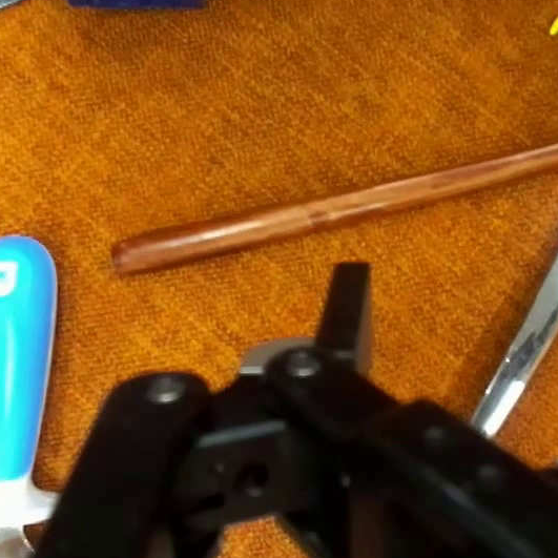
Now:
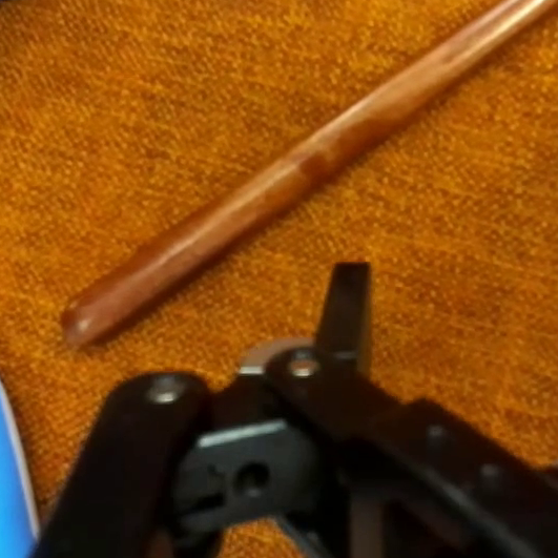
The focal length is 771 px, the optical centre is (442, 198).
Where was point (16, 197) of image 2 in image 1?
[109, 150]
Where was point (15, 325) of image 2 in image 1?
[77, 237]
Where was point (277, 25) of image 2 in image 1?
[333, 108]
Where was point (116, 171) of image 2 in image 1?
[184, 162]
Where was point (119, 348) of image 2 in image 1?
[142, 282]
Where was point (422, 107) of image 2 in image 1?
[406, 208]
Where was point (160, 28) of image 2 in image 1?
[252, 75]
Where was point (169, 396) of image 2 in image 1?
on the gripper
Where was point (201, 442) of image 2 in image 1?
on the gripper
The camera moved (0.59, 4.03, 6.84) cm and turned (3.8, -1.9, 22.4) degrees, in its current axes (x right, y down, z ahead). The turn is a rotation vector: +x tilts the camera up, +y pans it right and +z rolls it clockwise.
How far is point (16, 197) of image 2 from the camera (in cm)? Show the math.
Match in image 1: (109, 150)
Lens distortion: small
With the camera's turn undone = (109, 150) rotated by (-3.8, 1.9, -22.4) degrees = (154, 324)
Shift in x = 154 − 16 = 138 px
Pixels from centre = 154 − 442 = -288 px
Depth = (focal length × move right − pixels from centre × move ahead) / shift = (771 × 0.59 − (-288) × 6.84) / 138 = (454.89 − (-1969.92)) / 138 = 2424.81 / 138 = 17.6 cm
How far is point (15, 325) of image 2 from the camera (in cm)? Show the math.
Match in image 1: (77, 237)
Lens distortion: small
With the camera's turn undone = (77, 237) rotated by (-3.8, 1.9, -22.4) degrees = (155, 418)
Shift in x = 155 − 15 = 140 px
Pixels from centre = 155 − 442 = -287 px
Depth = (focal length × move right − pixels from centre × move ahead) / shift = (771 × 0.59 − (-287) × 6.84) / 140 = (454.89 − (-1963.08)) / 140 = 2417.97 / 140 = 17.3 cm
